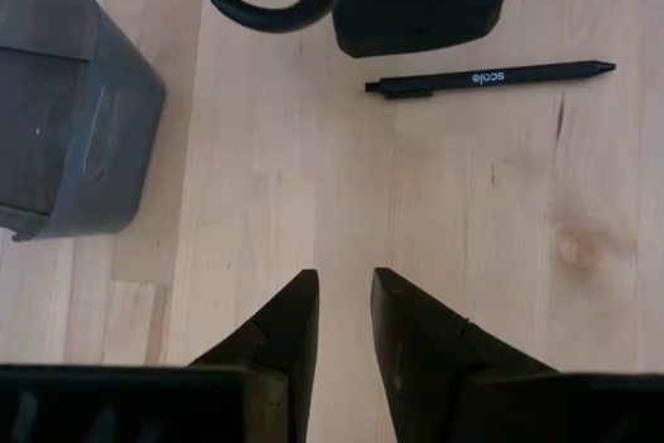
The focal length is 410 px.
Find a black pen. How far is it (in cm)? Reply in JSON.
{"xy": [397, 87], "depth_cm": 26.1}
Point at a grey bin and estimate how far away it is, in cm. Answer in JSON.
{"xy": [29, 99], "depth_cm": 31.3}
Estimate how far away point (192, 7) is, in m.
0.30
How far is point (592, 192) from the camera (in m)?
0.24
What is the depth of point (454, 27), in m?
0.16
